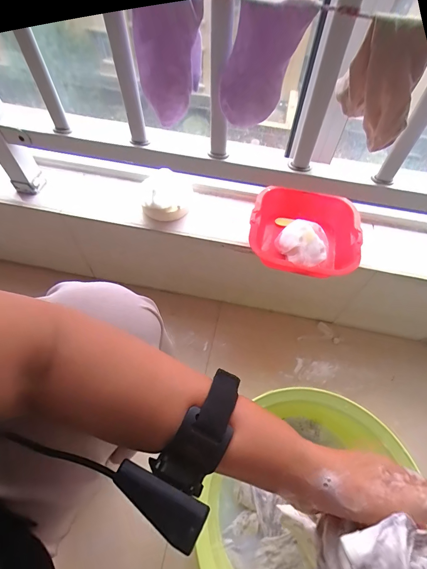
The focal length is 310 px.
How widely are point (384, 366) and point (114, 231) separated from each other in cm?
67.1

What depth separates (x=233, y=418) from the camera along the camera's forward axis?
21.8 cm

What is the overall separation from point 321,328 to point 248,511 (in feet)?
1.321

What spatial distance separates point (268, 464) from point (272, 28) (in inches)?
16.25

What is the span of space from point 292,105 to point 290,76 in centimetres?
5.2

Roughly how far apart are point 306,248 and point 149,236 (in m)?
0.296

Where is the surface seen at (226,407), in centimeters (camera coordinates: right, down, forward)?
(1.0, 9.0, 22.1)

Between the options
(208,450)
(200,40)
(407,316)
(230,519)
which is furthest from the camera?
(407,316)

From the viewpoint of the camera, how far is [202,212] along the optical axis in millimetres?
678

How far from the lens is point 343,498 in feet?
0.656

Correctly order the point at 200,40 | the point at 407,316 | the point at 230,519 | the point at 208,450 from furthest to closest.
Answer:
1. the point at 407,316
2. the point at 230,519
3. the point at 200,40
4. the point at 208,450

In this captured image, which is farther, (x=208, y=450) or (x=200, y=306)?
(x=200, y=306)

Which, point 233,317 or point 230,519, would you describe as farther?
point 233,317

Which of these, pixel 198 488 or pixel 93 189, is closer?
pixel 198 488

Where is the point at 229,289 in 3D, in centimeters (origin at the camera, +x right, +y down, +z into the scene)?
(3.7, 1.2, 69.0)

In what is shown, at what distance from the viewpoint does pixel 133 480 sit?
0.212 meters

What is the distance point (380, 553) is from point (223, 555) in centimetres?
40.4

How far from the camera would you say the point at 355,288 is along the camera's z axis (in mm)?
599

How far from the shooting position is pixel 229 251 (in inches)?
22.84

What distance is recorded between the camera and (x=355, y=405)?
0.519 m

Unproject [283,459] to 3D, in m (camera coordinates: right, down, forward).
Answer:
(0.049, 0.124, 0.211)

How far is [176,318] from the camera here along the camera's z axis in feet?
2.339

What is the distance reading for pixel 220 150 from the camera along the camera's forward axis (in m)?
0.455
